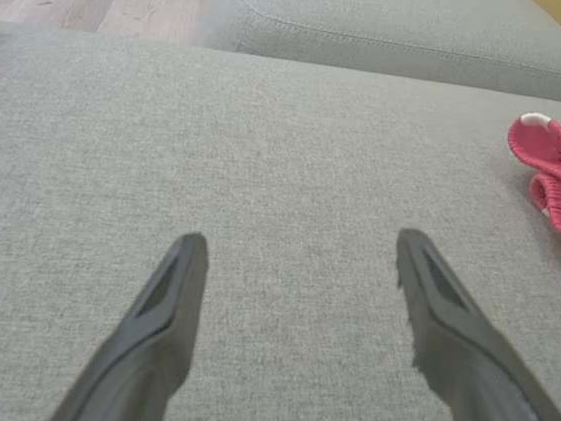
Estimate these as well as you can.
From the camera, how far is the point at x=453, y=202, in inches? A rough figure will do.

The camera is 10 in from the point at x=453, y=202.

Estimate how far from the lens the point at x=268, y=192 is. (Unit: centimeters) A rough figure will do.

Close to 25 cm.

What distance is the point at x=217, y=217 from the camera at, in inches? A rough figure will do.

Around 9 in.

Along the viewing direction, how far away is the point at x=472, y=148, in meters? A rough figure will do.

0.32 m, roughly.

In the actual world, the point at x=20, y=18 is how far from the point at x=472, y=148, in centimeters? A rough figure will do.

They're about 120 cm apart.

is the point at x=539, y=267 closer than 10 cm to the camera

no

